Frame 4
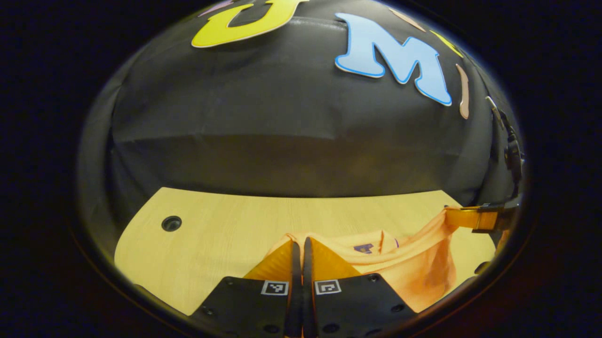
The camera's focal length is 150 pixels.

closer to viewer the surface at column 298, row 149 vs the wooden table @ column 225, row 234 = The wooden table @ column 225, row 234.
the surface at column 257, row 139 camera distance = 31.1 centimeters.
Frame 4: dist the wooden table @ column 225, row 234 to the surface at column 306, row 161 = 25.5 centimeters.
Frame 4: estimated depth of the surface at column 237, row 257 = 20.7 centimeters.
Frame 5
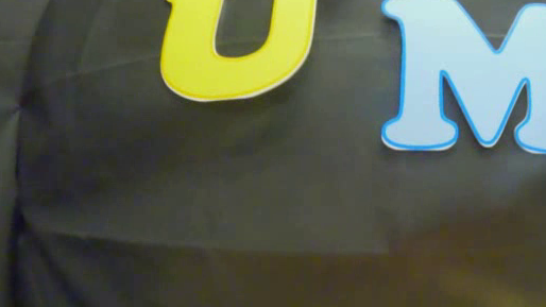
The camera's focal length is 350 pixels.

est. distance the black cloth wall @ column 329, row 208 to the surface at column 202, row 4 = 55.2 centimeters.
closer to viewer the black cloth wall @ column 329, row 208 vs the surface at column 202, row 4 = The black cloth wall @ column 329, row 208.
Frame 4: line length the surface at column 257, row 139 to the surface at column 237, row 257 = 27.0 centimeters.
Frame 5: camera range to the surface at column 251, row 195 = 58.4 centimeters.
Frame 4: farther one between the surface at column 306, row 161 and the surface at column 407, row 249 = The surface at column 306, row 161.
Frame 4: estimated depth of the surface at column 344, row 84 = 27.0 centimeters.
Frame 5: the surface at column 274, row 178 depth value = 57.7 centimeters.
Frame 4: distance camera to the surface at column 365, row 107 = 28.8 centimeters.
